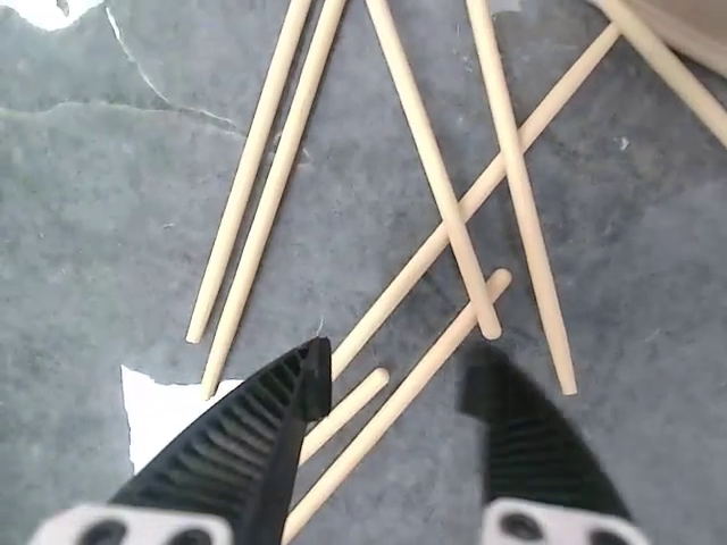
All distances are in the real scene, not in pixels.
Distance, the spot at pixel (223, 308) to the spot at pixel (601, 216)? 11.9cm
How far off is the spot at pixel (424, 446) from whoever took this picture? 16.2cm
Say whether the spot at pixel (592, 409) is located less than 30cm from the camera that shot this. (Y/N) Y
